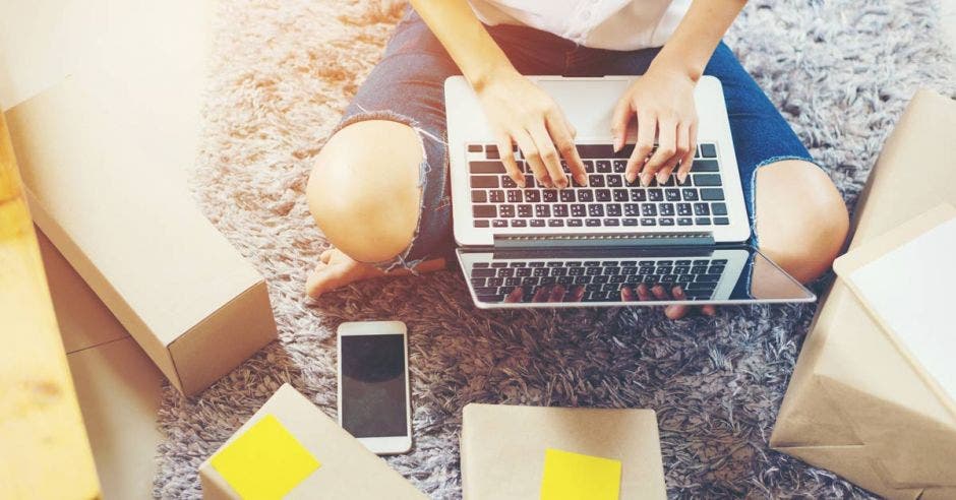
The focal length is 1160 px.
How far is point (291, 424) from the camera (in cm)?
117.4
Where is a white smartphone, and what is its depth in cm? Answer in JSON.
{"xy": [375, 385], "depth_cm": 131.3}
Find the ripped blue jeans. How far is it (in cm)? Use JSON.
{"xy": [536, 54], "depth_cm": 132.2}
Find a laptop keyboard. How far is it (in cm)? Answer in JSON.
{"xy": [598, 194], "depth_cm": 119.5}
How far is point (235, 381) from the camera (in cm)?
131.4
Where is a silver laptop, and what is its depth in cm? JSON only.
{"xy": [603, 213], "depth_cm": 118.7}
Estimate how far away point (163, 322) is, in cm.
118.7
